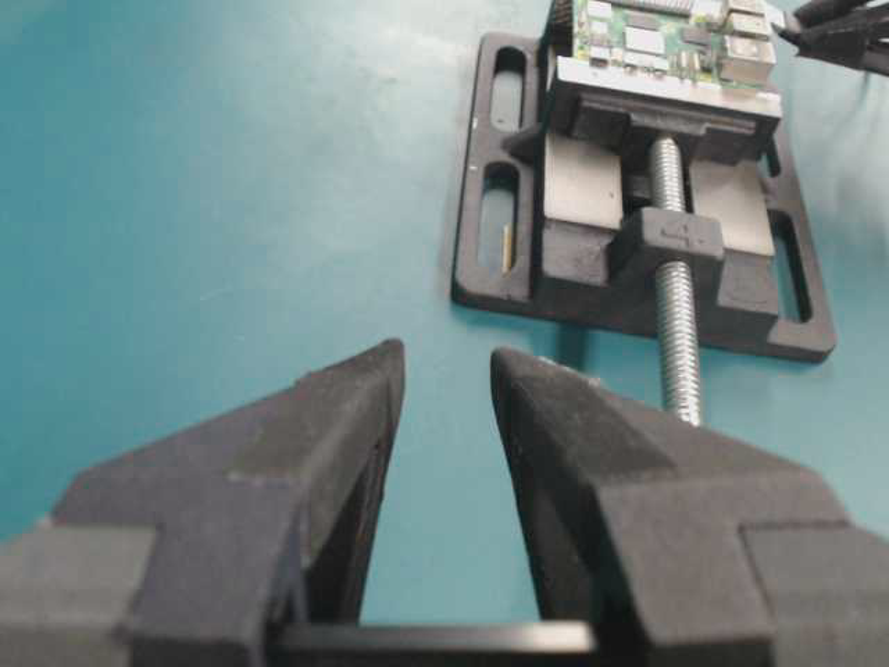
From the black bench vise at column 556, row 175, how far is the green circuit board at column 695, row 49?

98mm.

